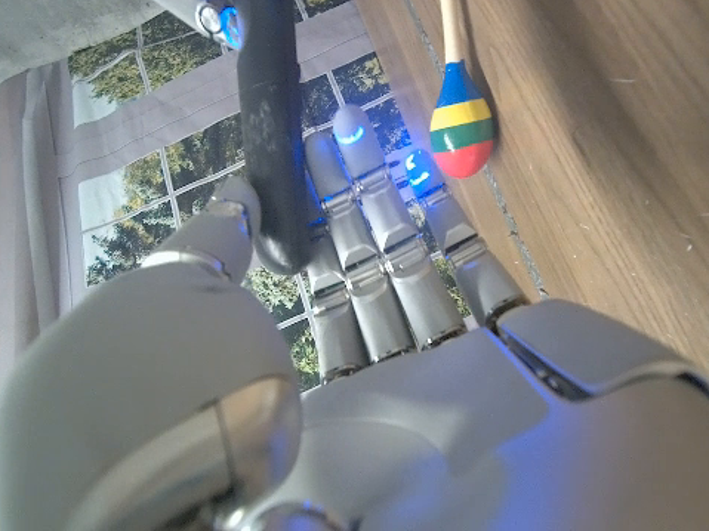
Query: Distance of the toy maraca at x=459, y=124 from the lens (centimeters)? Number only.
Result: 27.9
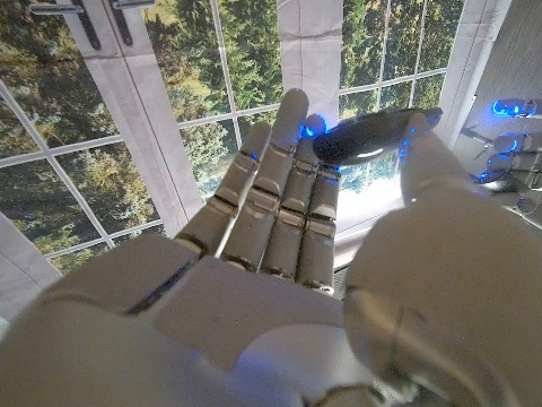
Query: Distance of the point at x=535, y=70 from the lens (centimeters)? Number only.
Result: 123.4
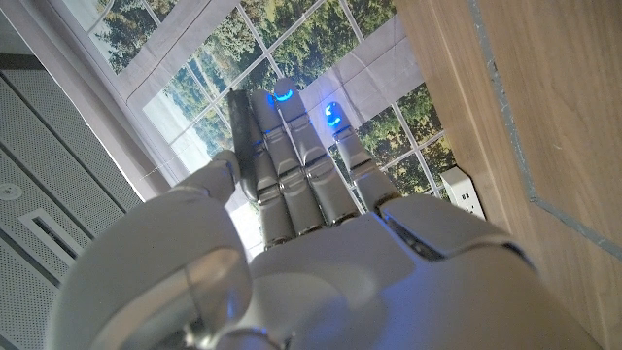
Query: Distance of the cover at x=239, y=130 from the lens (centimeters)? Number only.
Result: 12.8
